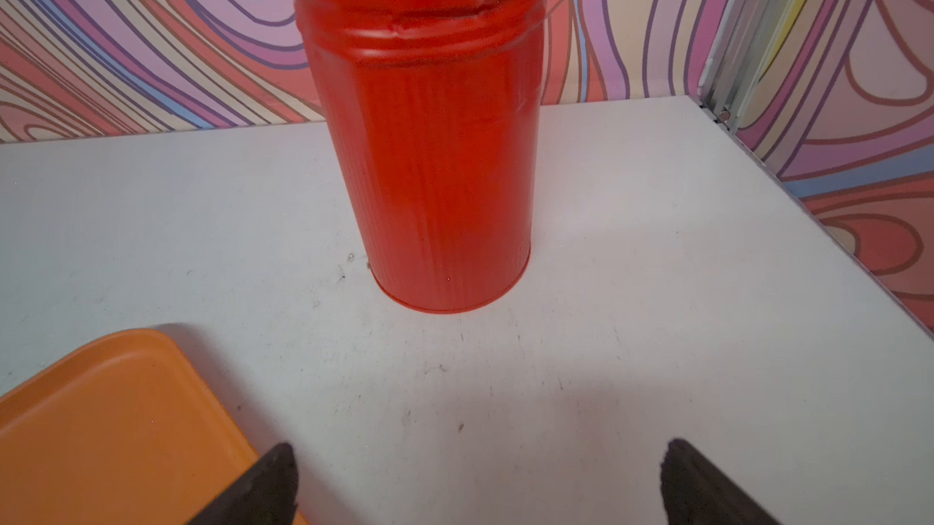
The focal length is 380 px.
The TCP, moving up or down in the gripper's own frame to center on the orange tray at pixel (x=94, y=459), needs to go 7 cm down.
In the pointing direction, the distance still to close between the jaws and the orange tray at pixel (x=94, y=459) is 5 cm.
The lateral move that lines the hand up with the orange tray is 17 cm left.
